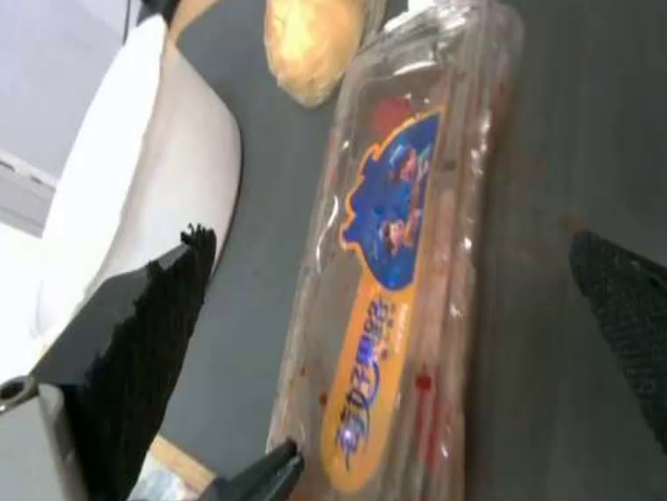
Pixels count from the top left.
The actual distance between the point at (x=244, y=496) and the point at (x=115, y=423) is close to 5 inches.
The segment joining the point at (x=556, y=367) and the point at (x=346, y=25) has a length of 8 inches.
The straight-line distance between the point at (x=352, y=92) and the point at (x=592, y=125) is 5 inches.
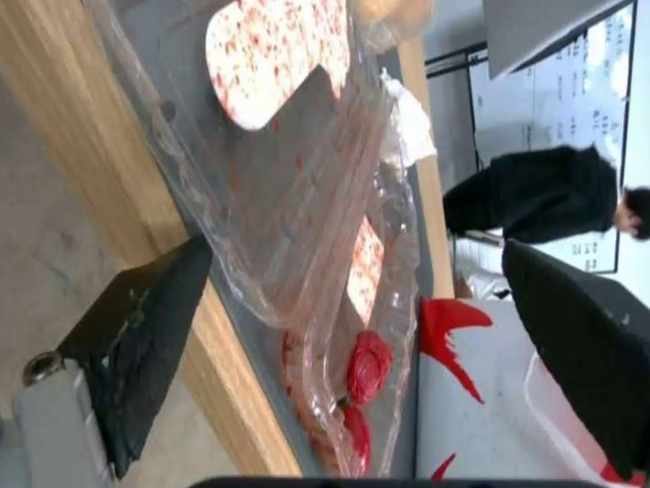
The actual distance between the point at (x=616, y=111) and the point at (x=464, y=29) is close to 42 inches.
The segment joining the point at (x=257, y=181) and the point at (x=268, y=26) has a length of 2 inches.
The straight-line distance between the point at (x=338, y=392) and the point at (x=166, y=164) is 5 inches.
